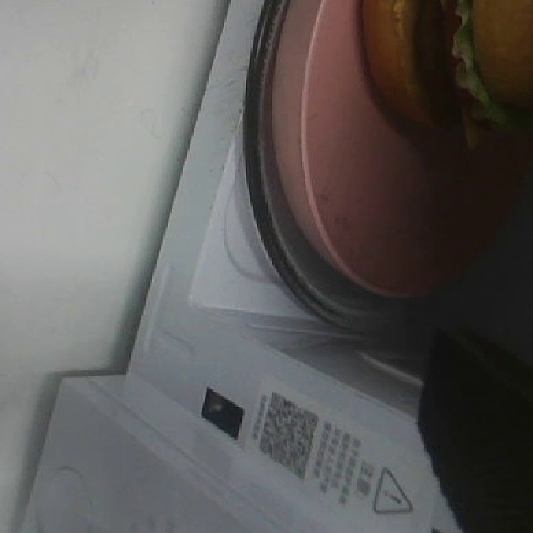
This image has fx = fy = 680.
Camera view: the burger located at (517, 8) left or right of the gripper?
Right
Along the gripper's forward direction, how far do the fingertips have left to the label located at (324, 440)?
61 mm
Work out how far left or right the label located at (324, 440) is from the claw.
Right by 42 mm
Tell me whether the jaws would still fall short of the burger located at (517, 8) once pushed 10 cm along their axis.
Yes
